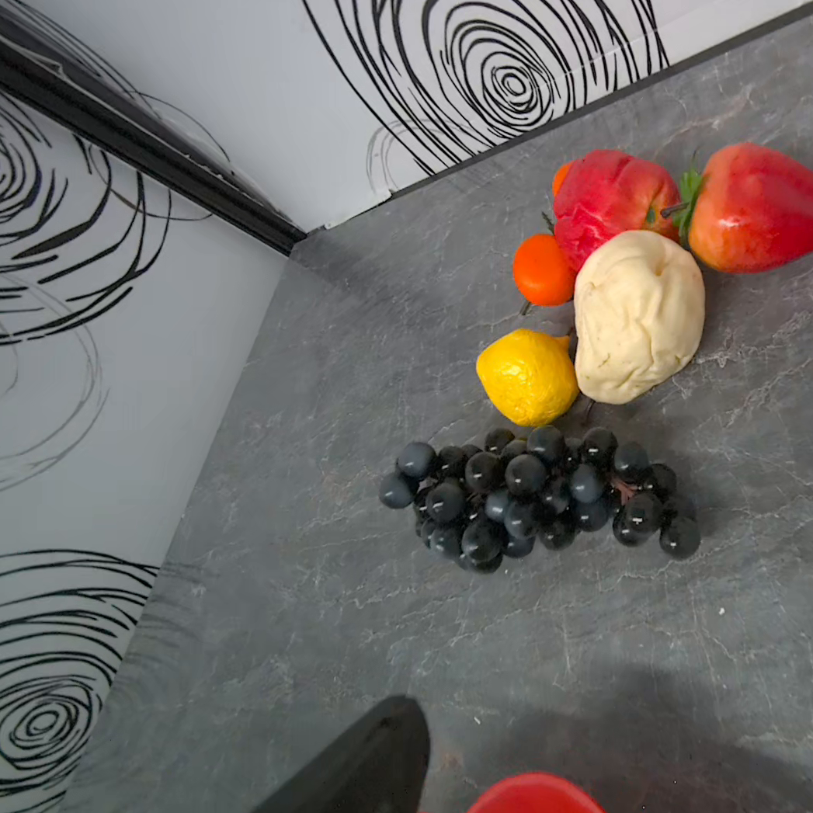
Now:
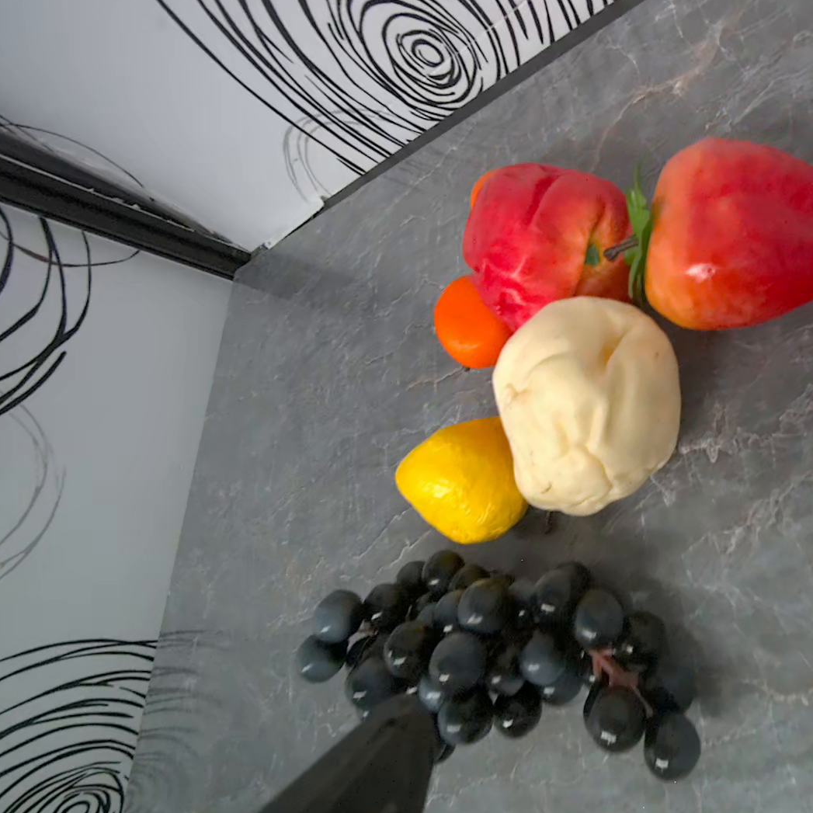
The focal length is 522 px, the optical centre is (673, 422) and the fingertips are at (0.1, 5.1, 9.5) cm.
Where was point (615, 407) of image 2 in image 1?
[665, 297]
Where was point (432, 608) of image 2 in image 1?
[495, 457]
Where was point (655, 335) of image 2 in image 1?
[693, 266]
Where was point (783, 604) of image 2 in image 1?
[766, 455]
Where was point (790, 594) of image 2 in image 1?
[771, 448]
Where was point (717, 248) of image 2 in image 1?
[744, 205]
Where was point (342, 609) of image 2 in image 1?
[423, 453]
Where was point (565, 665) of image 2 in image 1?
[603, 489]
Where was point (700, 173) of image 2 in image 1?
[736, 159]
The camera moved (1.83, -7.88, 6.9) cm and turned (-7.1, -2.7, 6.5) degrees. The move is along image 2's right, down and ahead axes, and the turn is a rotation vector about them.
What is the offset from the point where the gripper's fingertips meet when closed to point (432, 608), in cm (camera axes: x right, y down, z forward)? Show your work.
Match in image 1: (495, 457)
Lens distortion: small
With the camera's turn undone = (495, 457) rotated by (7.1, 2.7, -6.5) degrees = (524, 411)
Parallax in y = 411 - 608 = -197 px
Pixels from centre = 411 - 422 = -11 px
Depth = (focal length * move down - pixels from centre * move ahead) / parallax = (522 * (-7.88) - (-11) * 6.9) / (-197) = (-4113.36 - (-75.9)) / (-197) = -4037.46 / (-197) = 20.5 cm
Right of the camera: about -9.5 cm
Down from the camera: about 6.8 cm
Offset = (right, down, depth) - fingertips = (-9.5, 6.8, 20.5) - (0.1, 5.1, 9.5) = (-9.6, 1.7, 11.0) cm
Between the fingers? no
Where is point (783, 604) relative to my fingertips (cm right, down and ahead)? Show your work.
Match in image 1: (766, 455)
Lens distortion: small
With the camera's turn undone = (766, 455) rotated by (7.1, 2.7, -6.5) degrees = (791, 378)
Parallax in y = 378 - 604 = -226 px
Pixels from centre = 378 - 422 = -44 px
Depth = (focal length * move down - pixels from centre * move ahead) / parallax = (522 * (-7.88) - (-44) * 6.9) / (-226) = (-4113.36 - (-303.6)) / (-226) = -3809.76 / (-226) = 16.9 cm
Right of the camera: about 3.6 cm
Down from the camera: about 5.5 cm
Offset = (right, down, depth) - fingertips = (3.6, 5.5, 16.9) - (0.1, 5.1, 9.5) = (3.5, 0.4, 7.4) cm
Between the fingers? no
